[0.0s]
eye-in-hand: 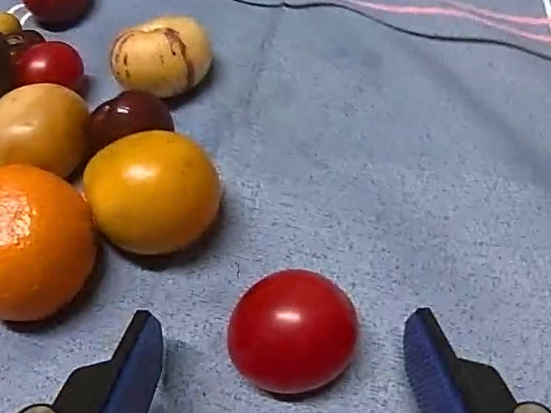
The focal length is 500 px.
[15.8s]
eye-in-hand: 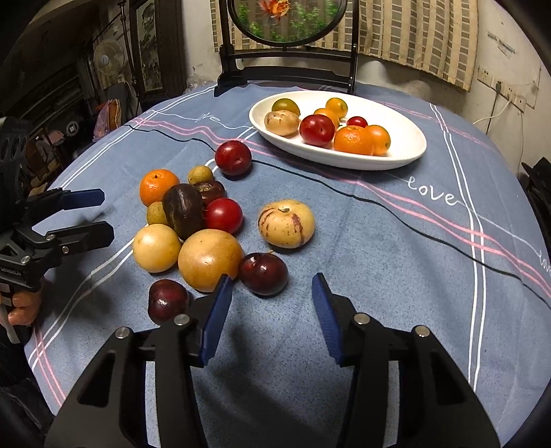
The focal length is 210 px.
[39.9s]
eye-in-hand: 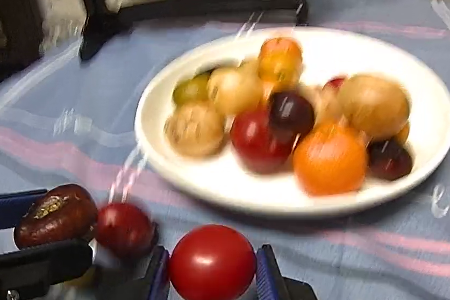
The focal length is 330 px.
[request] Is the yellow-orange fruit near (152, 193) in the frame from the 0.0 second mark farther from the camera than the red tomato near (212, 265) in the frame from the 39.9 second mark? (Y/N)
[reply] Y
